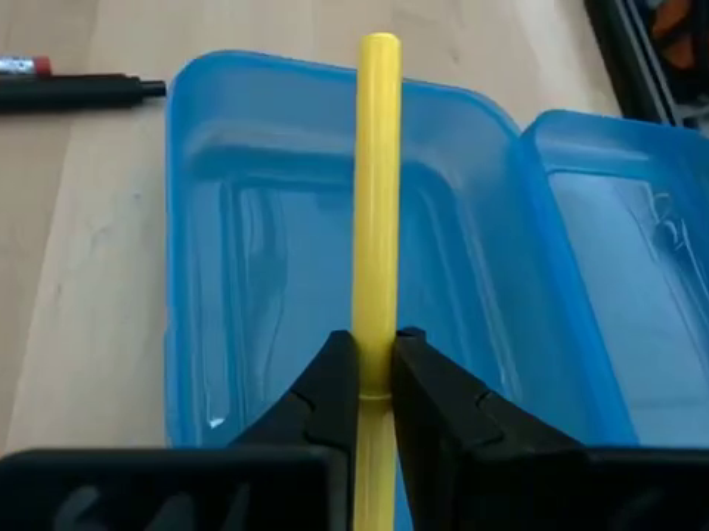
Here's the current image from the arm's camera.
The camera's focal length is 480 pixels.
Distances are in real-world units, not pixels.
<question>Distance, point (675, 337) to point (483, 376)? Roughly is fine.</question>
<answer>123 millimetres.</answer>
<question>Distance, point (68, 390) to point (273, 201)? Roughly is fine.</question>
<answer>96 millimetres.</answer>
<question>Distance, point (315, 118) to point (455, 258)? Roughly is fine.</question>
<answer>83 millimetres.</answer>
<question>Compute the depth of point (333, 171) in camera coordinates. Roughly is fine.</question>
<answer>200 millimetres.</answer>
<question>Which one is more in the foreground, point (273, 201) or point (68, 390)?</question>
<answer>Point (68, 390).</answer>
